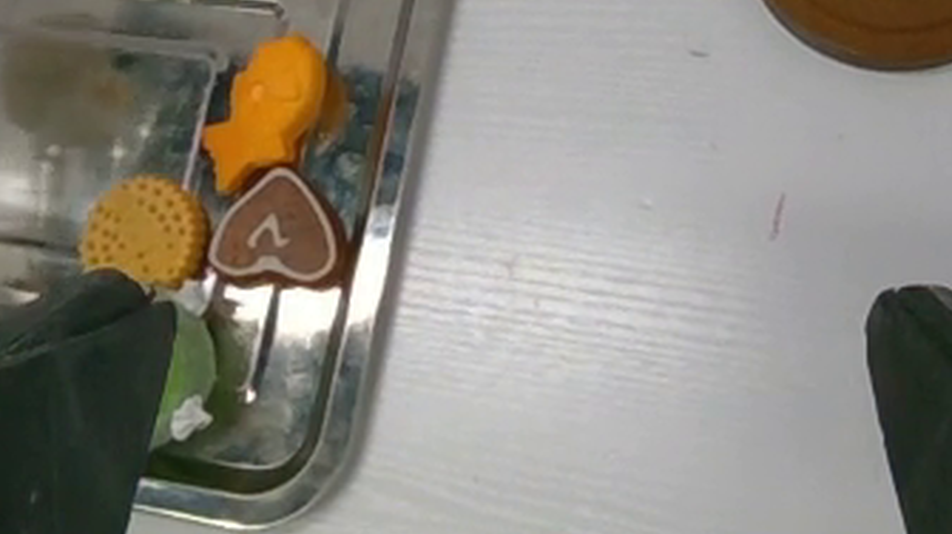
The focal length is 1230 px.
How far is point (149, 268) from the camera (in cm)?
44.7
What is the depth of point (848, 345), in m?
0.409
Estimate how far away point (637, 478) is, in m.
0.408
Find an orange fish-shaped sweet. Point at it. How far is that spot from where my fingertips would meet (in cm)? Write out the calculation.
Where the fingertips would meet: pixel (512, 290), depth ≈ 14.9 cm
Orange fish-shaped sweet: pixel (279, 89), depth ≈ 45.2 cm
Ahead = object depth - fingertip depth = 45.2 - 14.9 = 30.3 cm
Right of the fingertips ≈ -9.1 cm
Down from the fingertips ≈ -3.7 cm
Total distance = √(ahead² + right² + down²) = √(30.3² + (-9.1)² + (-3.7)²) = 31.9 cm
